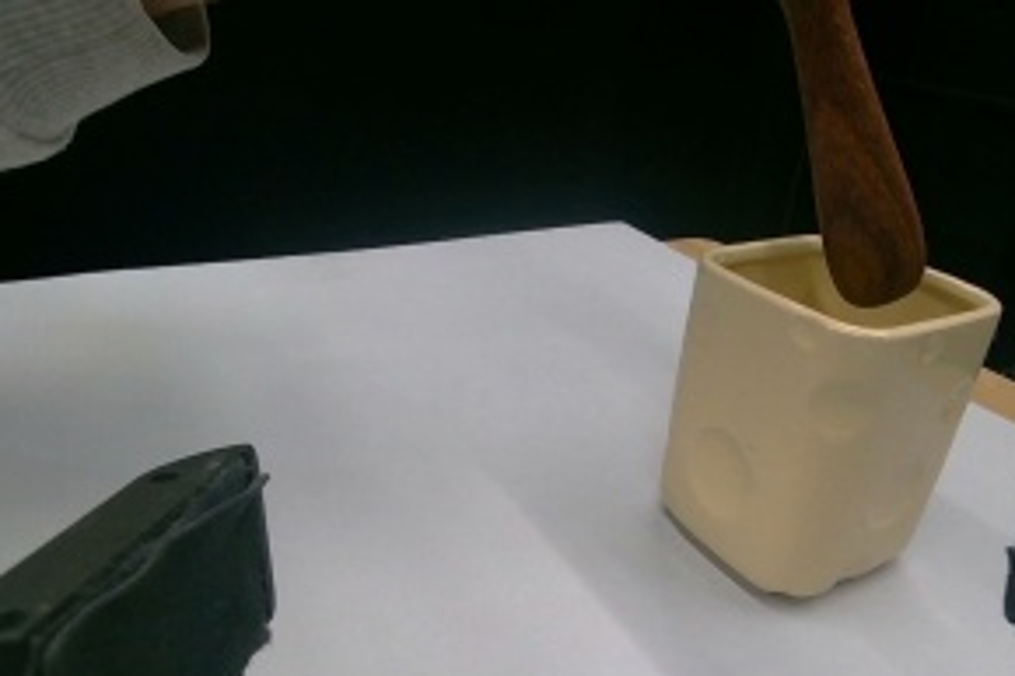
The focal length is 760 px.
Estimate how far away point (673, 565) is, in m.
0.29
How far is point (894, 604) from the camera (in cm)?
28.3
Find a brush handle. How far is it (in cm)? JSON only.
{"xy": [862, 187], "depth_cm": 23.7}
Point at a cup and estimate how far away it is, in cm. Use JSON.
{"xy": [824, 383], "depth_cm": 22.9}
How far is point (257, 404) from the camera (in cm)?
36.6
